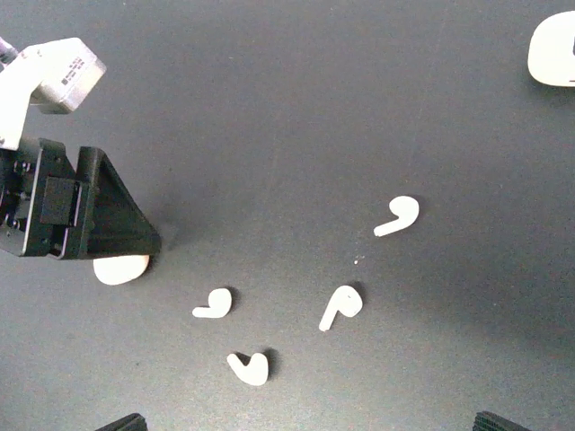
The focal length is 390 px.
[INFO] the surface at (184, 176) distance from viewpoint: 12.8 in
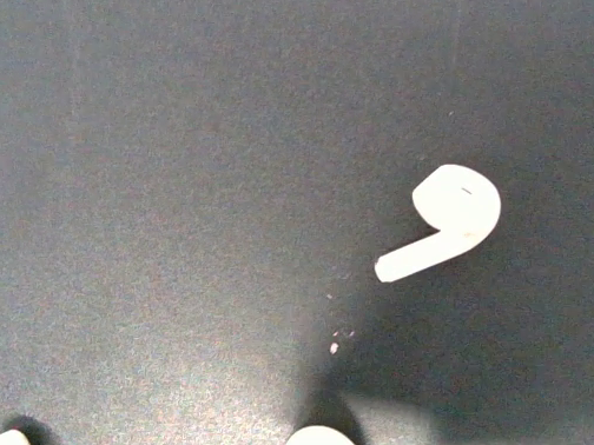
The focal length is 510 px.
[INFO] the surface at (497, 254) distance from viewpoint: 4.5 in
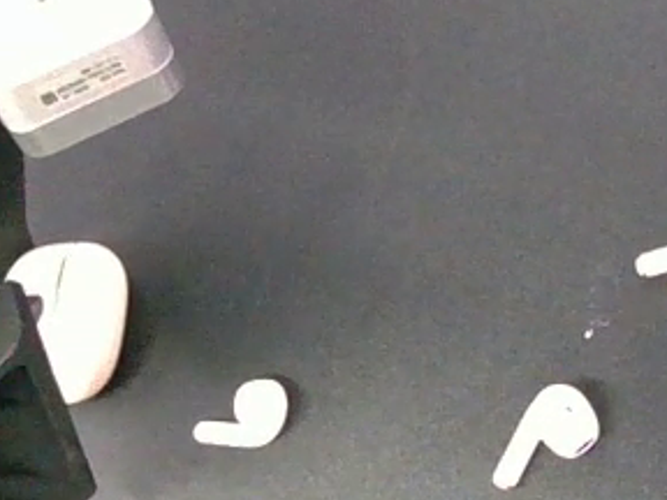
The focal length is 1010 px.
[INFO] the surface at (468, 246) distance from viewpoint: 11.5 in
